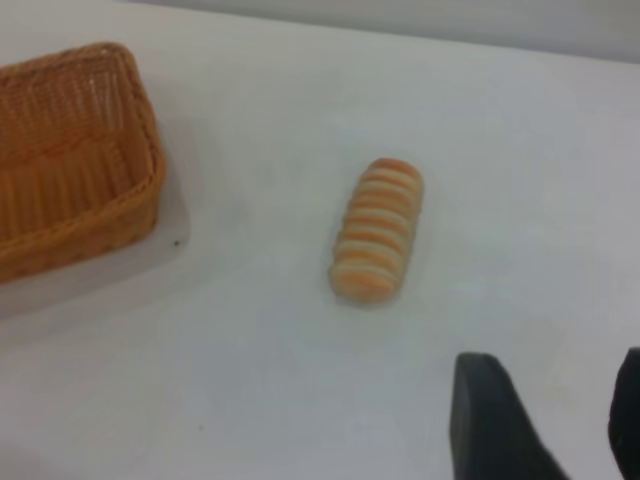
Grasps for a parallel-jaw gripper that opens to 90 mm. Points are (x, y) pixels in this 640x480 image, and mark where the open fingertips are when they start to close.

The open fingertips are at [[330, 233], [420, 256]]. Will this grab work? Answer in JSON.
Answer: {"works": true}

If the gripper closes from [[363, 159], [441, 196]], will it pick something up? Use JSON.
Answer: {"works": false, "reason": "off_balance"}

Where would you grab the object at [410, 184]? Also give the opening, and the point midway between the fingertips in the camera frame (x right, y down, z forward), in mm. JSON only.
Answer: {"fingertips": [[331, 224], [425, 246]], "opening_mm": 85, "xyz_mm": [56, -8, 543]}

